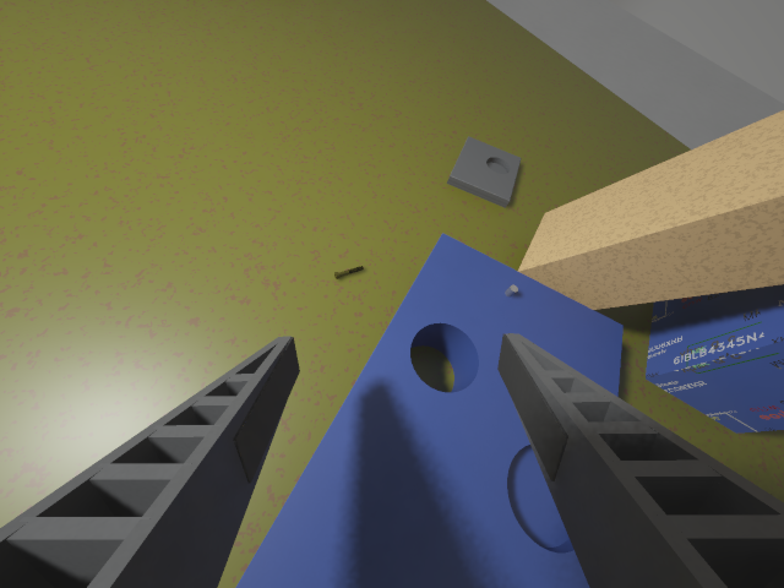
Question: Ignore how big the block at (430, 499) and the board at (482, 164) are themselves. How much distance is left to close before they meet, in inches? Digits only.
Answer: 3.5

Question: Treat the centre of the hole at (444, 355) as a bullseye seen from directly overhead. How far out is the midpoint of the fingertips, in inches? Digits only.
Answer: 1.4

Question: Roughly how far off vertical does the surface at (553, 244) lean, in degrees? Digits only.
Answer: 27

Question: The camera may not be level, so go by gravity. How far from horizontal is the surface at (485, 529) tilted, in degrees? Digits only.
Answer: 0

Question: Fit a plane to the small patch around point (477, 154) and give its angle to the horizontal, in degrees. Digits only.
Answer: 0

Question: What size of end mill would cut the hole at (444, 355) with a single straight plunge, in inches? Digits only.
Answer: 1.3

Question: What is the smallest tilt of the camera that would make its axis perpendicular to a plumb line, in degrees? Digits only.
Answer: 59

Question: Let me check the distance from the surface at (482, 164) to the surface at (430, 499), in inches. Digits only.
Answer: 10.0

